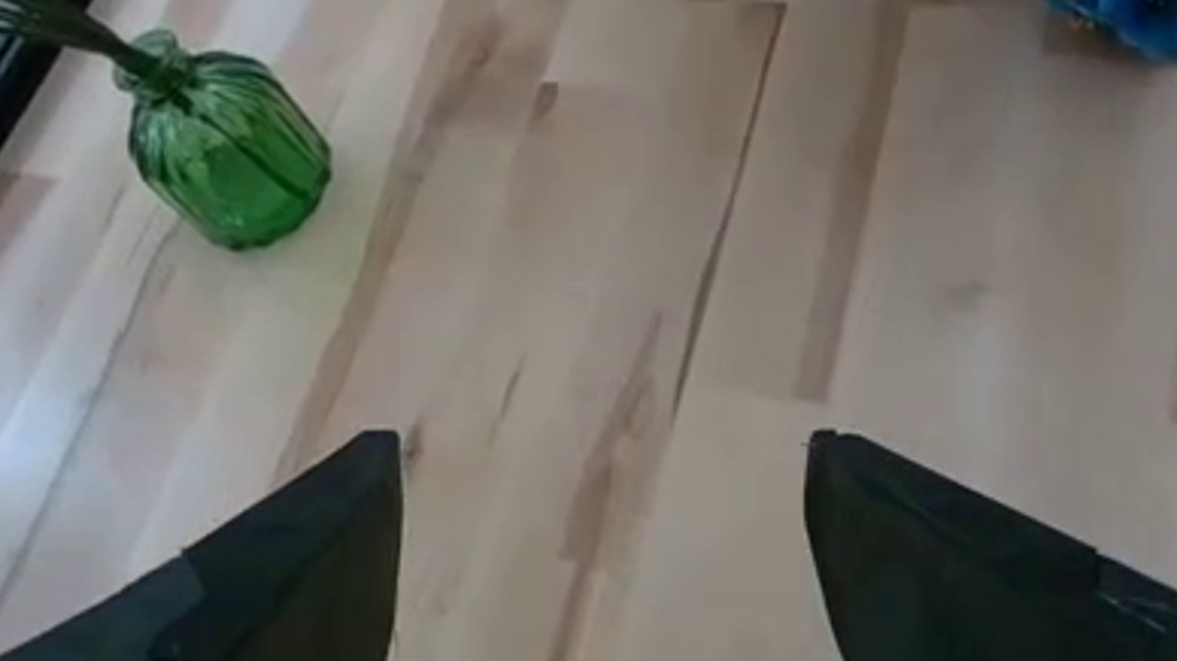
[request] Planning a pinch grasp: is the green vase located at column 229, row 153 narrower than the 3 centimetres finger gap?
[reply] No.
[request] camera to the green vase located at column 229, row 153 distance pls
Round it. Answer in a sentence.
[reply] From where the picture was taken, the green vase located at column 229, row 153 is about 36 centimetres away.
